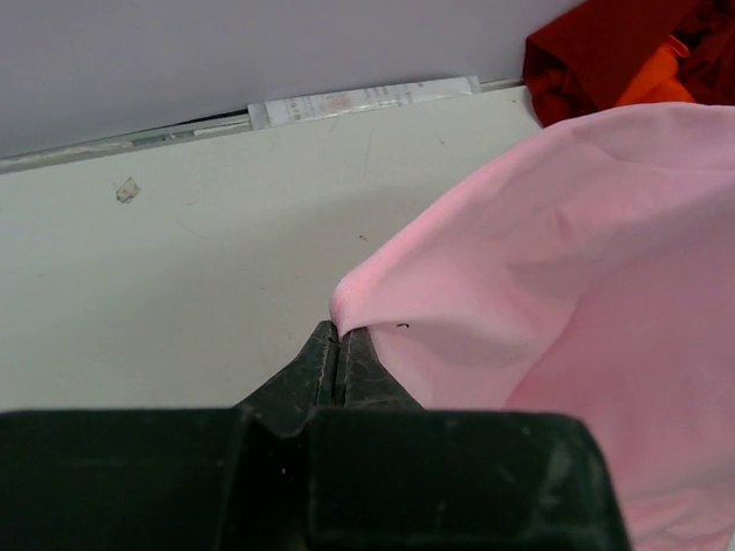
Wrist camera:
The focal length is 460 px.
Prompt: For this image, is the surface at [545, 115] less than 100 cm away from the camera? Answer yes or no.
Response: yes

